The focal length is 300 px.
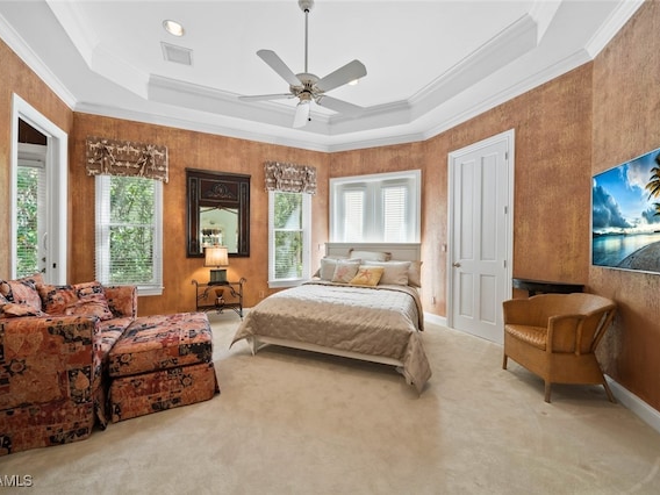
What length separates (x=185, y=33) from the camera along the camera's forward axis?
2.97 m

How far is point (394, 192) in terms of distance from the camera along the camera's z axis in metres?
5.30

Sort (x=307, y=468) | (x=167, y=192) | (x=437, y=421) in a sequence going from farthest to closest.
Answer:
1. (x=167, y=192)
2. (x=437, y=421)
3. (x=307, y=468)

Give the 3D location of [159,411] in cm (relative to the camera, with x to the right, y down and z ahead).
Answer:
(-122, 118, 216)

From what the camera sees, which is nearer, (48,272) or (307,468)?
(307,468)

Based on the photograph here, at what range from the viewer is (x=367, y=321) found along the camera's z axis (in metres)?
2.86

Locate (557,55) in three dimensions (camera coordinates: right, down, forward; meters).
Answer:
(2.17, -1.84, 2.96)

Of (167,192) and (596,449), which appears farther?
(167,192)

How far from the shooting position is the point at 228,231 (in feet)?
16.2

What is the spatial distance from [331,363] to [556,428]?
1.82m

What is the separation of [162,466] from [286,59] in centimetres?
378

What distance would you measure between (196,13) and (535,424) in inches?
167

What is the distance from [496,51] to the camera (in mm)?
3210

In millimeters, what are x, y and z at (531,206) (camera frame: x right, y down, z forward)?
(2205, -453, 3386)

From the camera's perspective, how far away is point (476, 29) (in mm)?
2967

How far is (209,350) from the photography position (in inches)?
91.3

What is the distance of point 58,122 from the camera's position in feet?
11.5

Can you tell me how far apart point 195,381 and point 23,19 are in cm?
316

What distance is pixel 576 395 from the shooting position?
2495 mm

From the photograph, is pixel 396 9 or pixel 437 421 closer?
pixel 437 421

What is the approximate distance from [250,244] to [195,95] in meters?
2.31

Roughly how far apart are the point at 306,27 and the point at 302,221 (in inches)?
125

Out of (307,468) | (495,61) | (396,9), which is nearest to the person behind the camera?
(307,468)
